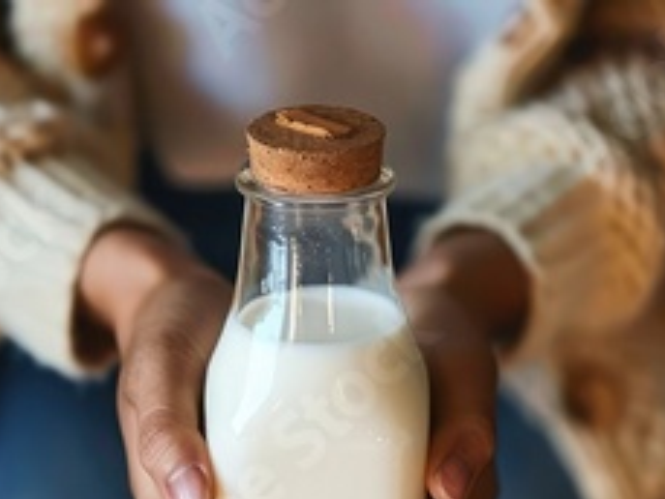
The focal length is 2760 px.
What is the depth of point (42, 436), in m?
1.21
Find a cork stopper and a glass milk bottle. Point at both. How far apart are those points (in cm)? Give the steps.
Cork stopper: pixel (315, 149), depth ≈ 90.5 cm
Glass milk bottle: pixel (317, 398), depth ≈ 93.2 cm
Gap across the image ≈ 8.2 cm
Depth gap = 93.2 − 90.5 = 2.7 cm
Total distance = √(gap across the image² + depth gap²) = √(8.2² + 2.7²) = 8.6 cm
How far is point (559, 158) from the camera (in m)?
1.16
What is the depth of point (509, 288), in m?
1.11
